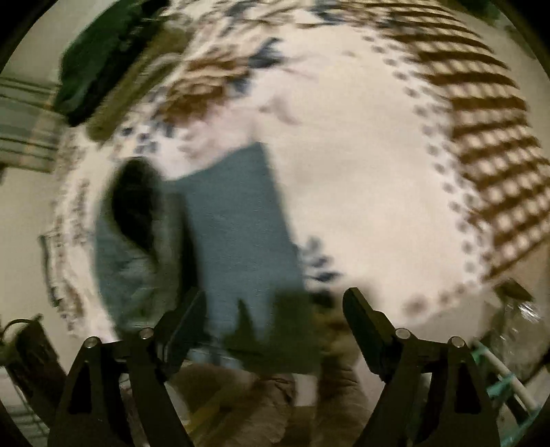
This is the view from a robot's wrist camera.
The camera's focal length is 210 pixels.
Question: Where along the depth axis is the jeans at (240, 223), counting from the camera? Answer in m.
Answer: 0.207 meters

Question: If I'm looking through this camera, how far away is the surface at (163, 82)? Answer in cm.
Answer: 28.1 centimeters

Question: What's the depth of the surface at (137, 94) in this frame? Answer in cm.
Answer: 29.2 centimeters

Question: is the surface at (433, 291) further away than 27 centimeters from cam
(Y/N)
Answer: N

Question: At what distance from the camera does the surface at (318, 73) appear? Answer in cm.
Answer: 18.0 centimeters

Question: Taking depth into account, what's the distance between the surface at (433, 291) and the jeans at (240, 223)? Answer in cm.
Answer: 20.6 centimeters

